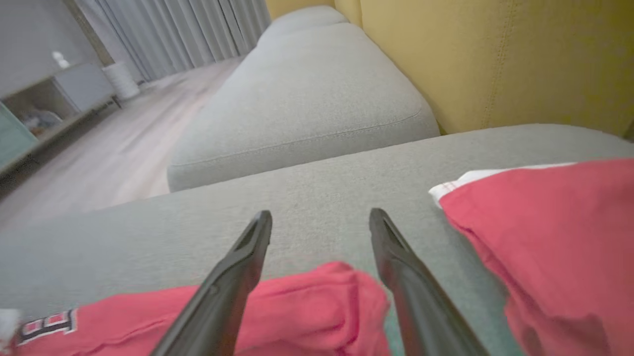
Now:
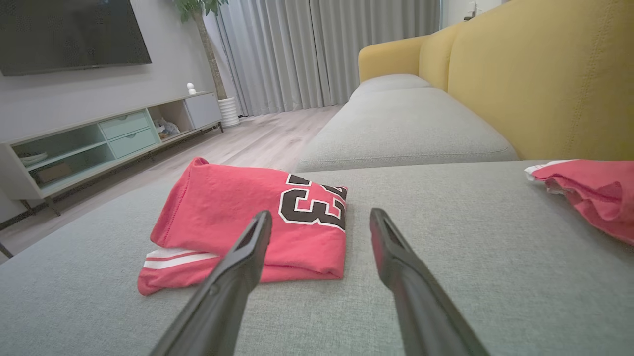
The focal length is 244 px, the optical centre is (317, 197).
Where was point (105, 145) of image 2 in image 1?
out of view
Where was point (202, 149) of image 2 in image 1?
[97, 135]
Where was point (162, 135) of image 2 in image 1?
[38, 130]
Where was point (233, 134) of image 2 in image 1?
[134, 108]
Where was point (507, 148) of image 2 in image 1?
[421, 109]
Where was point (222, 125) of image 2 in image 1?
[117, 99]
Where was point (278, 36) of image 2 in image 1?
out of view
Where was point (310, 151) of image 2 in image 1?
[180, 148]
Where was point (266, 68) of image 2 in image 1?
[156, 16]
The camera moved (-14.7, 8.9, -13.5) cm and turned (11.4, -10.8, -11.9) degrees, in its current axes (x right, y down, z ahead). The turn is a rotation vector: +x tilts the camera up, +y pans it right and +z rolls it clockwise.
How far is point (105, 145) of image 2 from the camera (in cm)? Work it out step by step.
Same point in image 1: out of view, so can't triangulate
Depth by eye ~ 179.9 cm
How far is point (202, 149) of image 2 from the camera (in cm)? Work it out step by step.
Same point in image 1: (97, 135)
Lens distortion: too large to triangulate
Depth by eye ~ 244.3 cm
